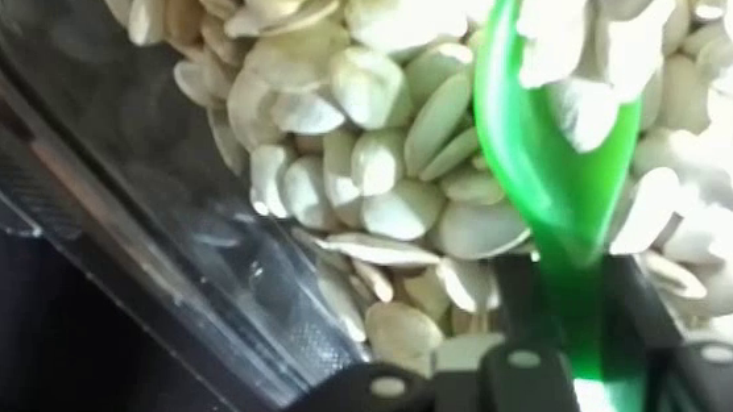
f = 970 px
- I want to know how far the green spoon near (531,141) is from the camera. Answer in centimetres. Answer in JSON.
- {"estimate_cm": 15.1}
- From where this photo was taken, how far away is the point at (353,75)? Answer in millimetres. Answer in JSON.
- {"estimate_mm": 166}
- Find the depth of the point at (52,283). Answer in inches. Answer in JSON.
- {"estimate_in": 8.9}
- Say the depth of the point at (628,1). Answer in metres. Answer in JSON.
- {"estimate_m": 0.146}
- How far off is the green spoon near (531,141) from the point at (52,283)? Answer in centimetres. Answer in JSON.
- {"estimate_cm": 12.7}
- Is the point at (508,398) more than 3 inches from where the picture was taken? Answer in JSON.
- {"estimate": true}
